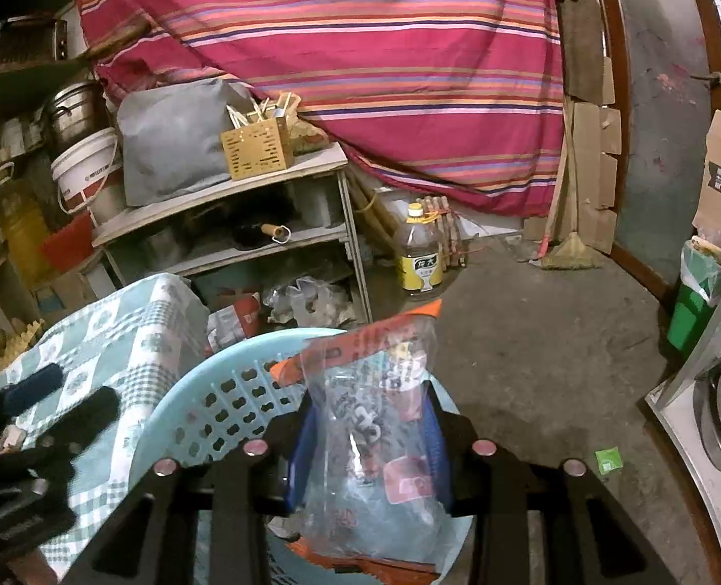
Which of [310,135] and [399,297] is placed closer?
[310,135]

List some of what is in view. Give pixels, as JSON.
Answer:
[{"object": "green bin", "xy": [696, 300]}]

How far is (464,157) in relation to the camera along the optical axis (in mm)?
1038

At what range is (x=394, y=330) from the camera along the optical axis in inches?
4.74

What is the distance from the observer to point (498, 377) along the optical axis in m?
0.777

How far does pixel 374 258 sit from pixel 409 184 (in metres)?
0.319

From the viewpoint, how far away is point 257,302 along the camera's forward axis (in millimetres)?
988

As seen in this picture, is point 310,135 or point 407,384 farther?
point 310,135

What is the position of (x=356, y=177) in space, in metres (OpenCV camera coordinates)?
(-0.014, -0.397, 1.023)

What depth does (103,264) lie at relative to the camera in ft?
2.271

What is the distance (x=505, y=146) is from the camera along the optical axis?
1028 mm

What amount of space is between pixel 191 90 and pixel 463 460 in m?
0.905

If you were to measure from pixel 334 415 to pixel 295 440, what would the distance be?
0.088 feet

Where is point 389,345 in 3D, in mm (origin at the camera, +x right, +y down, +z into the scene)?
(11, 20, 118)

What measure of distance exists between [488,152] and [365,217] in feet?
1.805

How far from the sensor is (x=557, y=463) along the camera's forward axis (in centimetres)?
53.7

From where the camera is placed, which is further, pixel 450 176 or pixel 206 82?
pixel 450 176

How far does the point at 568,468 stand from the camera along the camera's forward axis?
5.8 centimetres
